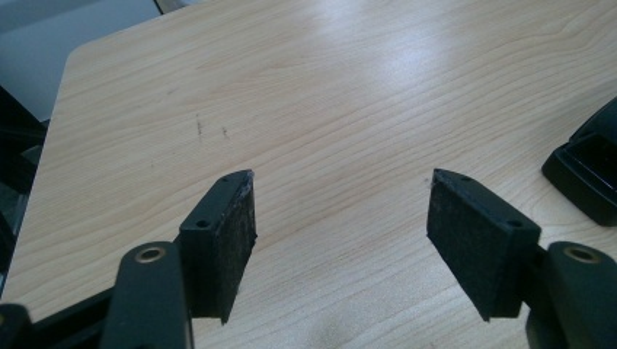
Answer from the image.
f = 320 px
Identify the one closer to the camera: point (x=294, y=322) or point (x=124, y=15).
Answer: point (x=294, y=322)
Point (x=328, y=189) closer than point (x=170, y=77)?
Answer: yep
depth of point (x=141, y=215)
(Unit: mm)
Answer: 224 millimetres
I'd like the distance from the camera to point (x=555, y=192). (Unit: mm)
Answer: 177 millimetres
